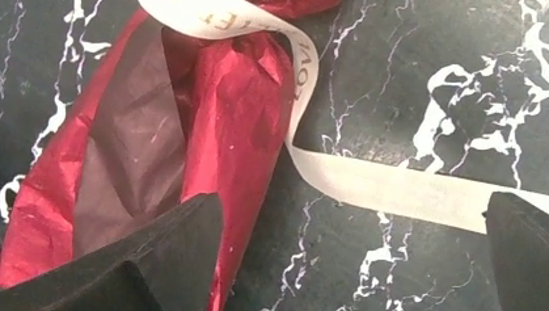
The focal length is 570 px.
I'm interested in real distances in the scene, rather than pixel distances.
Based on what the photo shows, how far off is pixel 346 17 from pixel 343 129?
0.189 feet

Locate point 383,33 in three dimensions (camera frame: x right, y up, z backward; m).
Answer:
(0.055, 0.062, -0.281)

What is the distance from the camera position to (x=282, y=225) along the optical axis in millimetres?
320

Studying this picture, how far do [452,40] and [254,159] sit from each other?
113 millimetres

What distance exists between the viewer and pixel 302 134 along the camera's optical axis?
306 mm

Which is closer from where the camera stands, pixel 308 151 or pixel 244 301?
pixel 308 151

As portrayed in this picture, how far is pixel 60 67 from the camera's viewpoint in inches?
13.67

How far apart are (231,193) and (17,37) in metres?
0.186

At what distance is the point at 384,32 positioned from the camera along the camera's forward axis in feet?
0.921

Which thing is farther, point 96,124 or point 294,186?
point 294,186

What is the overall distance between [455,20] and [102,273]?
0.225 metres

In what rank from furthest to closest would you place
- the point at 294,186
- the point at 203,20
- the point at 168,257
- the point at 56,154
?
1. the point at 294,186
2. the point at 56,154
3. the point at 203,20
4. the point at 168,257

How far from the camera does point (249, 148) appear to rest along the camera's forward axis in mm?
257

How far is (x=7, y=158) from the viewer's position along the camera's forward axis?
1.221 feet

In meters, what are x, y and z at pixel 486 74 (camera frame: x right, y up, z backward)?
(0.105, 0.040, -0.268)

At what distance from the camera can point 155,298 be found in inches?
4.16

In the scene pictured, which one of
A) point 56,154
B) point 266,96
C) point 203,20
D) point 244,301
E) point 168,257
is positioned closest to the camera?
point 168,257

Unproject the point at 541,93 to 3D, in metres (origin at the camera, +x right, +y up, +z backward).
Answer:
(0.130, 0.030, -0.261)

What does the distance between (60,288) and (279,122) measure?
0.605 feet

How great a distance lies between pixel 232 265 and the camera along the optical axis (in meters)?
0.265

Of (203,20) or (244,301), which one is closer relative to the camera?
(203,20)

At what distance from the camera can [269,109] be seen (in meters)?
0.259

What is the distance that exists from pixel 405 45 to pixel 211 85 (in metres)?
0.101
